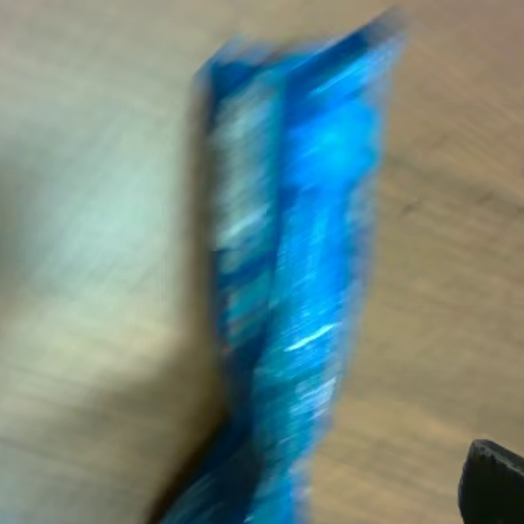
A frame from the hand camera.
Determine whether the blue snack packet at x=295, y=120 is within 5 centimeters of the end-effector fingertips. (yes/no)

No.

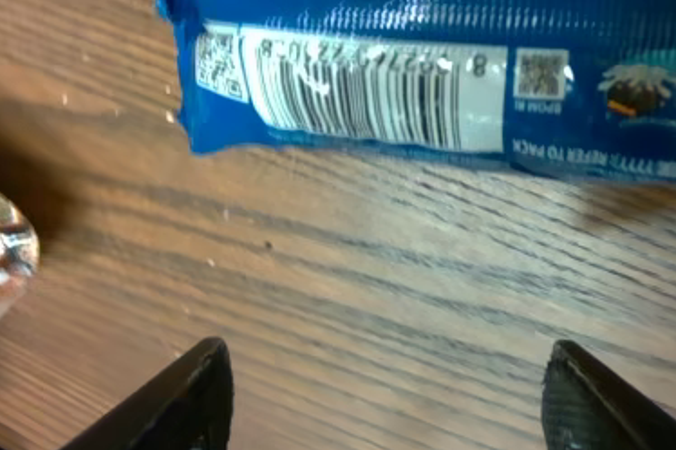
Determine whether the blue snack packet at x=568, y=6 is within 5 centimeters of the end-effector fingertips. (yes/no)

No.

